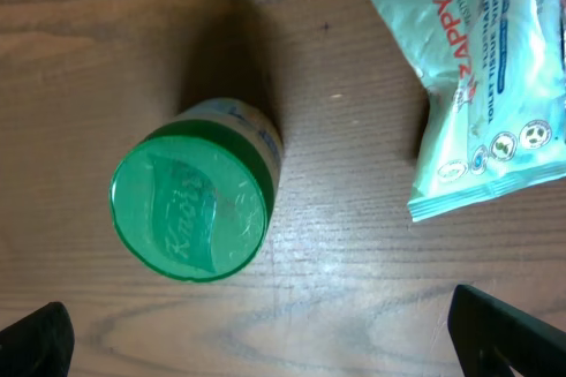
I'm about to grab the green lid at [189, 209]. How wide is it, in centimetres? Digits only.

6.2

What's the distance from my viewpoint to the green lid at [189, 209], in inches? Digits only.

5.7

